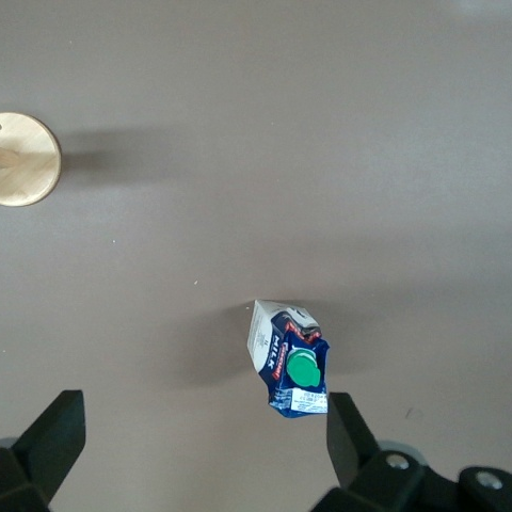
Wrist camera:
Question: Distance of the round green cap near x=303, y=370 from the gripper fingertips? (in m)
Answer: about 0.260 meters

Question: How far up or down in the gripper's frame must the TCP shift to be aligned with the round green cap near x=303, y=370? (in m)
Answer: 0.067 meters down

